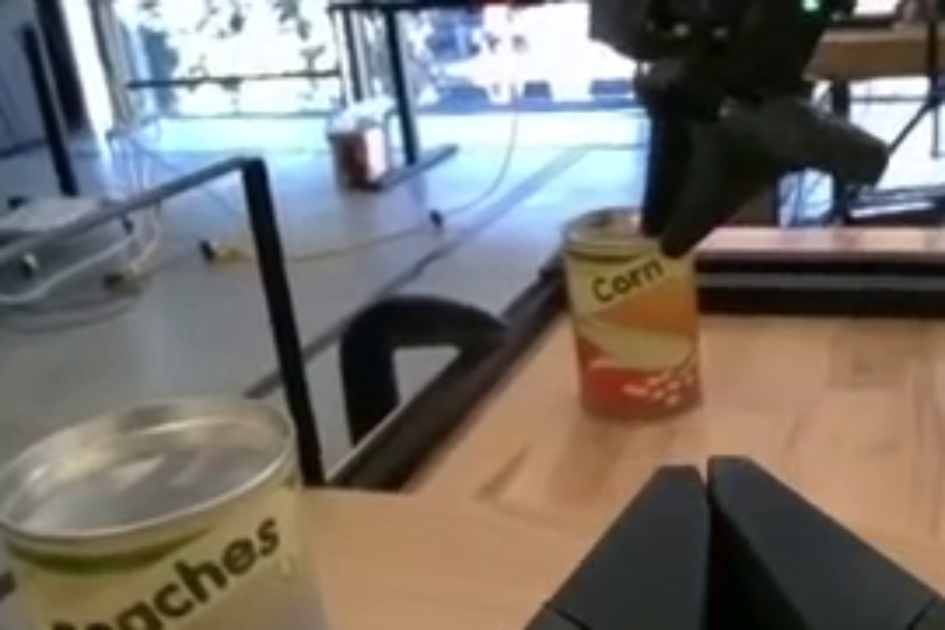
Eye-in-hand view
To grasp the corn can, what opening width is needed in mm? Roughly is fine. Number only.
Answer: 64
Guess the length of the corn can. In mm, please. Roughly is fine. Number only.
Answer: 106
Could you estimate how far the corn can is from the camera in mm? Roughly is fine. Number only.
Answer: 567
